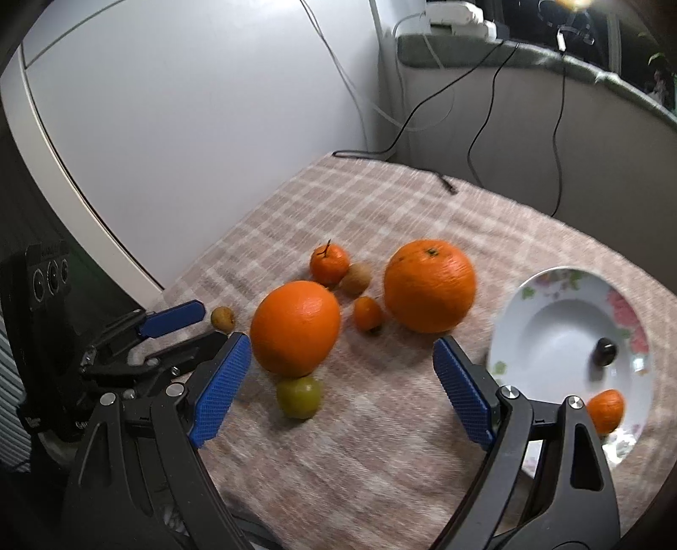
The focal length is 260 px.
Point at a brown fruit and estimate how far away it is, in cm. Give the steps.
Position in the image: (356, 281)
Endpoints: (348, 295), (366, 264)
Size in the image = sqrt((366 - 348)^2 + (295 - 264)^2) = 36 px
Physical size ≈ 3.2 cm
Distance from the camera = focal length * physical size / size in the image = 260 * 3.2 / 36 = 23.1 cm
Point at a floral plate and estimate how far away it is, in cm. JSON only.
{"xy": [549, 331], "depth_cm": 15.8}
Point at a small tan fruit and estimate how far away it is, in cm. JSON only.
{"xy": [222, 316], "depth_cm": 22.8}
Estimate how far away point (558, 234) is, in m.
0.224
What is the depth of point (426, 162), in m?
0.598
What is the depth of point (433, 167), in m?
0.597
